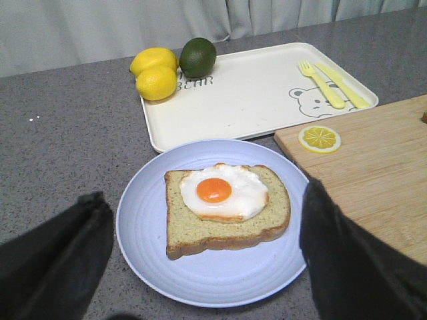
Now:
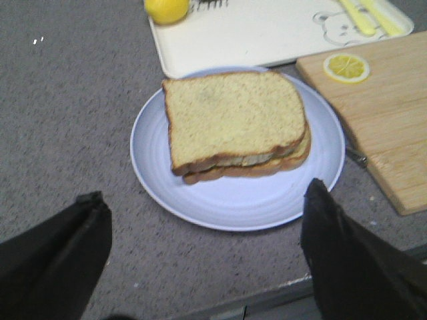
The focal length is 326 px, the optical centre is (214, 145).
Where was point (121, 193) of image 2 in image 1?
[106, 270]
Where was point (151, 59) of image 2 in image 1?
[139, 134]
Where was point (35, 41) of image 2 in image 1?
[30, 120]
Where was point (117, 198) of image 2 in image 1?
hidden
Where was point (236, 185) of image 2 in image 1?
[220, 258]
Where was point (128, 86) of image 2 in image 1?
[117, 160]
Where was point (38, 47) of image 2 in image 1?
[33, 126]
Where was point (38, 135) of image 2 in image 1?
[27, 212]
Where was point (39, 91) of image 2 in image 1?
[31, 168]
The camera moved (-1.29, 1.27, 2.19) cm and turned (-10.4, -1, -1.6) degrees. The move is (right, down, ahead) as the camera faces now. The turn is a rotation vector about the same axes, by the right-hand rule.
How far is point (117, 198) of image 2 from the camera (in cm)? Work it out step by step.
Match in image 1: hidden, so can't triangulate
Depth by eye ≈ 34.3 cm
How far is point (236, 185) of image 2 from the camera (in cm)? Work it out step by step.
Match in image 1: (220, 258)
Lens distortion: small
With the camera's turn undone = (220, 258) rotated by (10.4, 1, 1.6) degrees = (223, 195)
Shift in x = 223 - 236 = -13 px
Pixels from centre = 223 - 214 = 9 px
Depth = (focal length · move right - pixels from centre · move ahead) / shift = (326 · (-1.29) - 9 · 2.19) / (-13) = (-420.54 - 19.71) / (-13) = -440.25 / (-13) = 33.9 cm
